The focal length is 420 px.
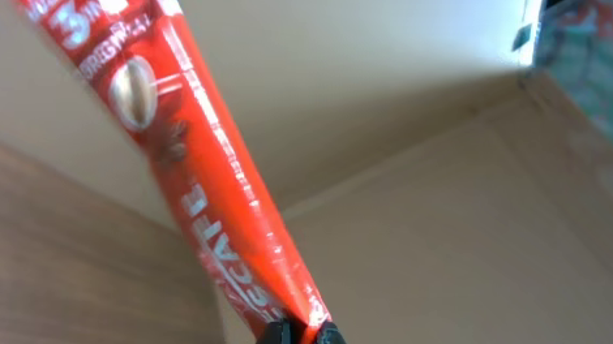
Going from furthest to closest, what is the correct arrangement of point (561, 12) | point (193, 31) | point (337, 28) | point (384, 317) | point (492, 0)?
point (561, 12) > point (384, 317) > point (492, 0) > point (337, 28) > point (193, 31)

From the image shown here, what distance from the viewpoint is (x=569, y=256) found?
0.644 metres

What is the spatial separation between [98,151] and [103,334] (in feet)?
0.848

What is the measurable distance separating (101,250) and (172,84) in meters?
0.631

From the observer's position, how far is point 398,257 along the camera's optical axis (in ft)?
2.414

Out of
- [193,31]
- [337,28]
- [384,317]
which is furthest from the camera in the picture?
[384,317]

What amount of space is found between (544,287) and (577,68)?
2.037 m

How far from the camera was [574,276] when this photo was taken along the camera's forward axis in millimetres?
630

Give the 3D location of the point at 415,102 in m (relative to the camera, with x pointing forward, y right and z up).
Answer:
(0.749, 0.191, 0.122)

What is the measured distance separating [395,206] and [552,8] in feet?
7.565

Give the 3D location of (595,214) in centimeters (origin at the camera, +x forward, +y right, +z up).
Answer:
(65.6, 45.0, -6.6)

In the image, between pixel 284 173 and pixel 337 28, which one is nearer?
pixel 337 28

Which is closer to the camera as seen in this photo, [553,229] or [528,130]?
[553,229]

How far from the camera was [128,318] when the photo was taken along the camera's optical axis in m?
0.612

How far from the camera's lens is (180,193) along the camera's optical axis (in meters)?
0.088

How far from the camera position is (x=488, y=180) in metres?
0.738

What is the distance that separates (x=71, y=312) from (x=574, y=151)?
795mm

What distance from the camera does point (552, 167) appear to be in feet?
2.323

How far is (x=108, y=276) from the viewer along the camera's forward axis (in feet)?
2.021

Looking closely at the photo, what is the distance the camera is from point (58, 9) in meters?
0.081

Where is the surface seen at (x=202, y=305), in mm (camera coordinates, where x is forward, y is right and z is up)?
(824, -205, -264)

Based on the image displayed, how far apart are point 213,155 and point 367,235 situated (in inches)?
28.10

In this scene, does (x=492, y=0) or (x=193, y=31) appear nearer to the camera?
(x=193, y=31)
